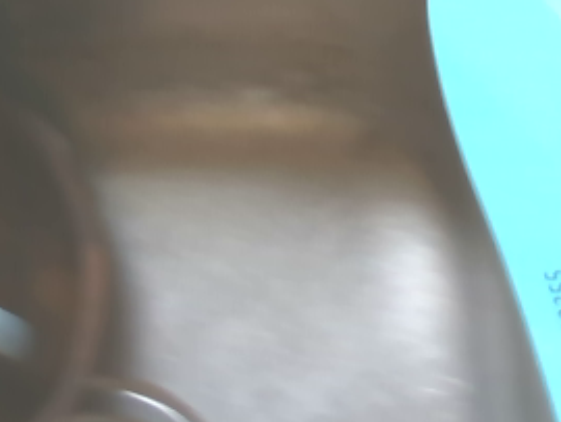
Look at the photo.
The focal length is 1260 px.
The estimated depth of point 177,177 from the camera is 54.4 centimetres.
Depth-wise, of point 46,90 and point 7,341, the nearer is point 7,341.
Measured from the camera, point 283,323 is 53.2 centimetres away.
From the lens, point 28,389 is about 50.1 centimetres away.
Point 260,138 sits 54.4 centimetres from the camera.
The z-distance from the camera to point 190,404 is 53.0 centimetres.
The segment joining point 190,404 and point 46,90 has a length of 14.5 centimetres.
